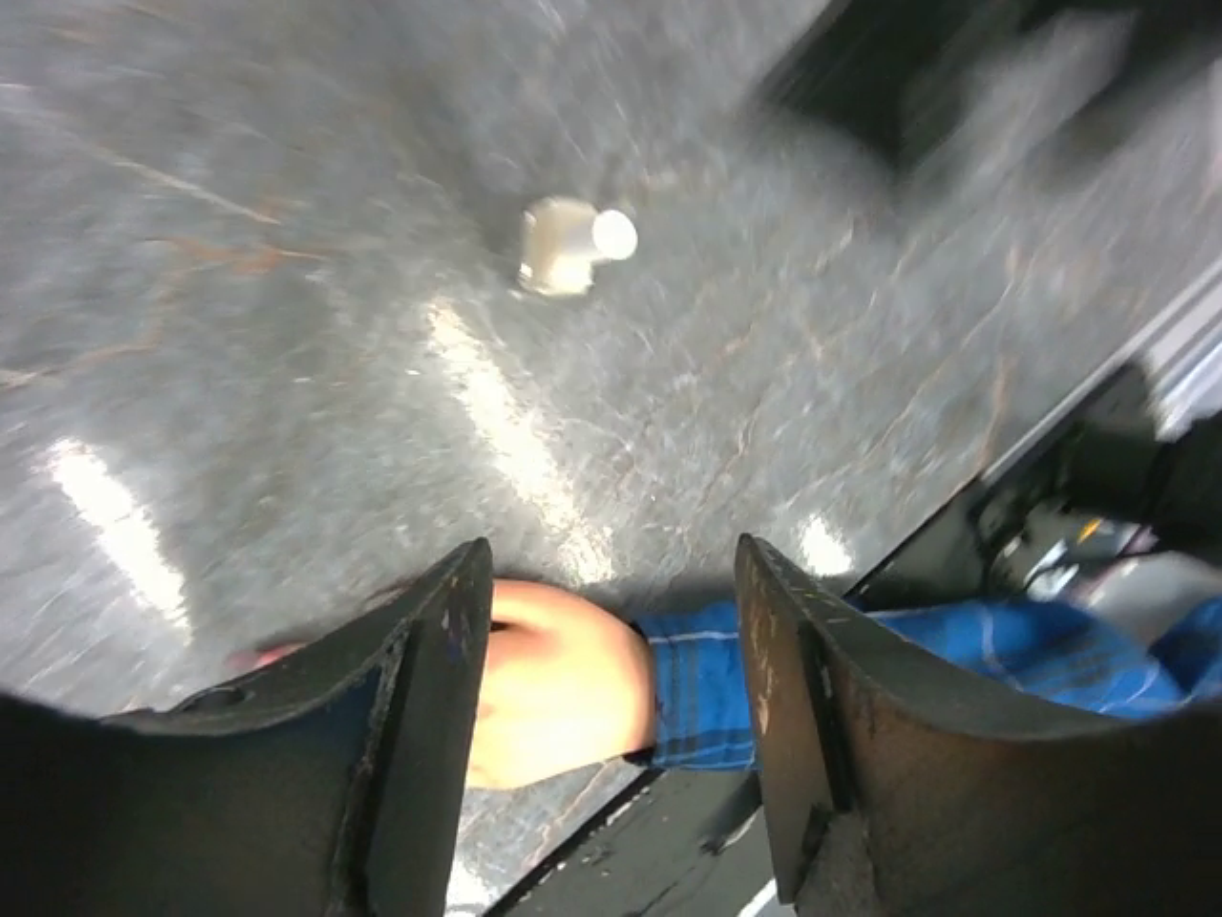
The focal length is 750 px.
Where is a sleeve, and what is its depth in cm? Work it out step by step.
Position in the image: (701, 730)
Endpoints: (692, 614), (692, 768)
Span in the image = 768 − 614 = 154 px
Actual span ≈ 6.7 cm
Depth = focal length × actual span ÷ span in the image = 750 × 6.7 ÷ 154 = 32.6 cm
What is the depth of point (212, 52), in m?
0.253
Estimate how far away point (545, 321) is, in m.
0.324
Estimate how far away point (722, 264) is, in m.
0.363
